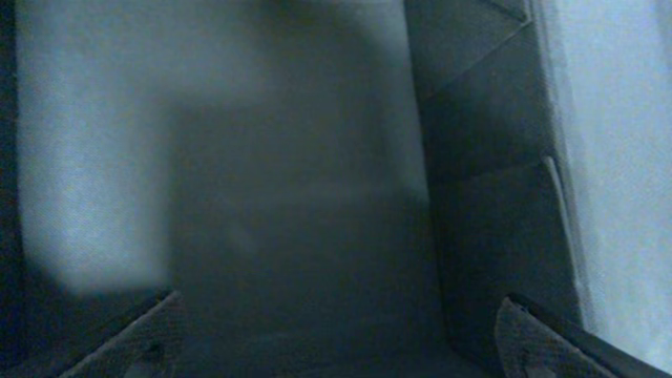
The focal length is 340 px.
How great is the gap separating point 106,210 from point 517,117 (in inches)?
6.64

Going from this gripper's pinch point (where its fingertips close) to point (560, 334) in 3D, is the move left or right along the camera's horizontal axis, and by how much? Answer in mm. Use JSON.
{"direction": "right", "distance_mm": 47}

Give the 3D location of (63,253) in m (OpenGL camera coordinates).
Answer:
(-0.114, -0.026, -0.140)

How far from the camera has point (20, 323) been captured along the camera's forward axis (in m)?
0.133

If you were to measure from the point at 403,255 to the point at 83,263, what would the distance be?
14.1 cm

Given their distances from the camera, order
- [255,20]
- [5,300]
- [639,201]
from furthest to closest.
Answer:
[639,201] → [255,20] → [5,300]

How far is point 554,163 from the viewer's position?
10.9 centimetres

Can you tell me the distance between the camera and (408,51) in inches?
7.17

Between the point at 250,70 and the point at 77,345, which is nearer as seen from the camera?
the point at 77,345

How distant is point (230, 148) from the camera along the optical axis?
0.158 meters

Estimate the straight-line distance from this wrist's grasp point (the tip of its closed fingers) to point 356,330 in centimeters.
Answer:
7.3

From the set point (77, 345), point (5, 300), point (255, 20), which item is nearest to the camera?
point (77, 345)

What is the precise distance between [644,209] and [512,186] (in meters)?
0.130

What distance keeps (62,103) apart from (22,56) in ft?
0.085

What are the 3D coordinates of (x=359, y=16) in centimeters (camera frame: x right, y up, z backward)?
(1.1, 9.1, -17.9)

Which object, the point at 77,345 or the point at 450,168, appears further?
the point at 450,168

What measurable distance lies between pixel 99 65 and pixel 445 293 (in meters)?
0.193

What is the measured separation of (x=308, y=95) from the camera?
0.553 feet

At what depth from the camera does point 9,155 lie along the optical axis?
13.8 centimetres

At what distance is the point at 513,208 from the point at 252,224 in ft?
0.358

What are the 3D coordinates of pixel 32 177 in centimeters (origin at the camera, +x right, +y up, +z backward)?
(-12.8, 0.5, -14.1)

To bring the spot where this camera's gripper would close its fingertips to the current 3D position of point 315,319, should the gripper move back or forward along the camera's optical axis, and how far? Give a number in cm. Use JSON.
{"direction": "forward", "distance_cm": 6.2}

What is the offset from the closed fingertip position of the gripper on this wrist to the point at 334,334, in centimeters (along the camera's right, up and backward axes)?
(-0.1, -3.3, -6.2)

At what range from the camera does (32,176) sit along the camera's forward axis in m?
0.141

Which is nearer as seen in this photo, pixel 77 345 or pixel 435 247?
pixel 77 345

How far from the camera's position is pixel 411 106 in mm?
179

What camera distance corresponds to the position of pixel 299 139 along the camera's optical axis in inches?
6.50
